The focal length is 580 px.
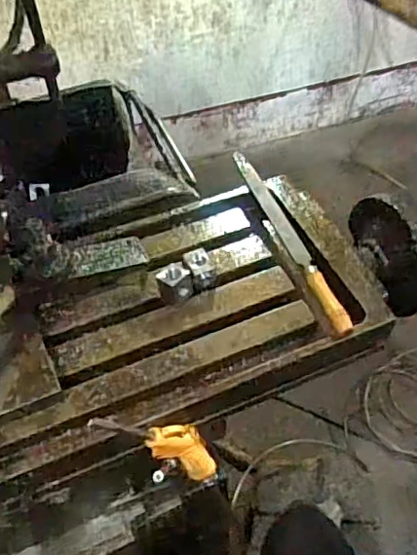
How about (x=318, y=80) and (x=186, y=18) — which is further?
(x=318, y=80)

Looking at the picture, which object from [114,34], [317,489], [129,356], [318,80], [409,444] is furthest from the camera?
[318,80]

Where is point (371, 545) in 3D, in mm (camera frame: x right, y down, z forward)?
(335, 551, 1160)

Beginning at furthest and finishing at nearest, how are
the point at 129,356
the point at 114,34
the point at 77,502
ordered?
1. the point at 114,34
2. the point at 77,502
3. the point at 129,356

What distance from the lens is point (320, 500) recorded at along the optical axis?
115.1cm

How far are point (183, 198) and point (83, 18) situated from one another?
113.7 centimetres

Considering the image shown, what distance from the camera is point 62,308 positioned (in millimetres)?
585

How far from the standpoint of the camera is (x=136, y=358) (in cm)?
55.7

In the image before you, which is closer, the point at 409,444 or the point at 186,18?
the point at 409,444

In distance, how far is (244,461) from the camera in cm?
136.5

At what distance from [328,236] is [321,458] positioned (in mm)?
770

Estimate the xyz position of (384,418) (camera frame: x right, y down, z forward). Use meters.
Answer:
(0.445, 0.356, 1.450)

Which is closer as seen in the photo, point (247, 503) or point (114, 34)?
point (247, 503)

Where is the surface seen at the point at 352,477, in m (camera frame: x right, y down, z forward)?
(0.314, 0.437, 1.244)

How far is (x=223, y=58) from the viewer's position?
72.93 inches

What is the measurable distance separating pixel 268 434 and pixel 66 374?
37.97 inches

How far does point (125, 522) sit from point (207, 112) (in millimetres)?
1582

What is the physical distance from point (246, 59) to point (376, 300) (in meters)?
1.482

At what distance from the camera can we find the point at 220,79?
6.231 ft

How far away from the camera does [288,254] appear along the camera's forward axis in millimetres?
632

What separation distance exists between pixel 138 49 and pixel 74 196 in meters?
1.204

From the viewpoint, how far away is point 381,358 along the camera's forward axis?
150.6 cm

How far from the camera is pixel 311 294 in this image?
0.600m
